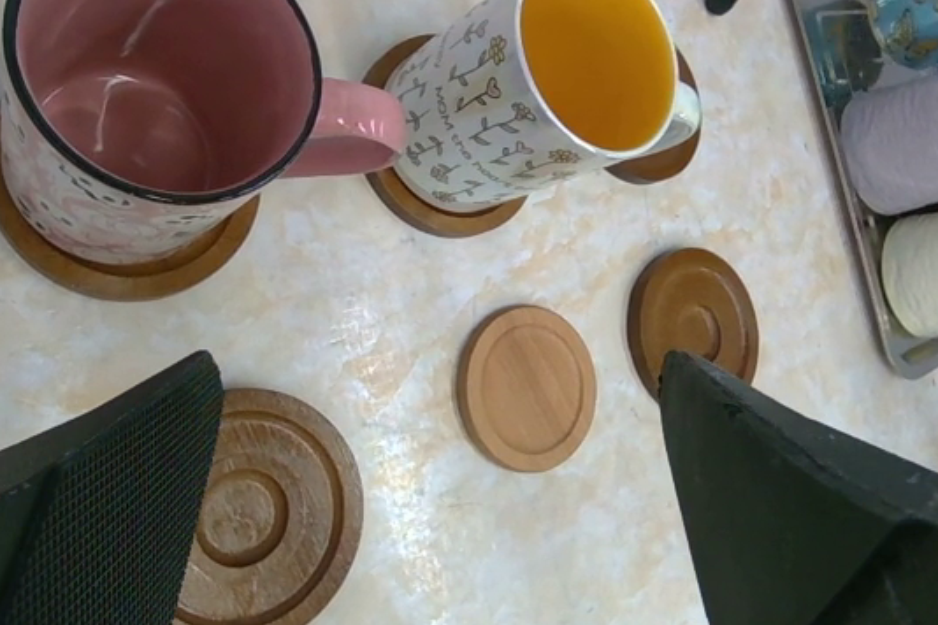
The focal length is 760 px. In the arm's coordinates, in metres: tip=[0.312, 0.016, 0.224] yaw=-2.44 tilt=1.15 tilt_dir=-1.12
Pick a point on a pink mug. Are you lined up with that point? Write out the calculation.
Pink mug: pixel (176, 106)
Spot straight below the gripper: (208, 410)
Gap right in the picture: about -0.027 m
Gap up in the picture: about 0.125 m
Picture right, in the arm's axes = (cos(yaw), sin(yaw)) = (cos(-2.44), sin(-2.44)) = (-0.764, -0.645)
Picture up, in the arm's axes = (-sin(yaw), cos(yaw)) = (0.645, -0.764)
Move = gap right * picture right + gap up * picture up = -0.027 * (-0.764, -0.645) + 0.125 * (0.645, -0.764) = (0.101, -0.078) m
New position = tip + move = (0.312, 0.016) + (0.101, -0.078) = (0.413, -0.062) m
Length of the move = sqrt(0.101^2 + (-0.078)^2) = 0.128 m
Lined up (within 0.02 m)? 0.128 >= 0.02, so no
